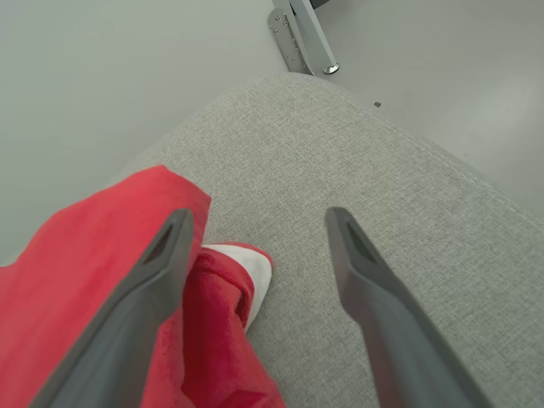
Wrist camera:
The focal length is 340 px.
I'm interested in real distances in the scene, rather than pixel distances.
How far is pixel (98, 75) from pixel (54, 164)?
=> 166mm.
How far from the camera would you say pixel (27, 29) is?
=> 404mm.
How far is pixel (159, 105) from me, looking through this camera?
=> 555mm.
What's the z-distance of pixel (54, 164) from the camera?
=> 530mm.
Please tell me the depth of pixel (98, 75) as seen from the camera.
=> 485mm.
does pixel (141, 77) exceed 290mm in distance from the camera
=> Yes.
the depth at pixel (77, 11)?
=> 419mm.
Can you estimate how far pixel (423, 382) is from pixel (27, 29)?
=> 548mm.
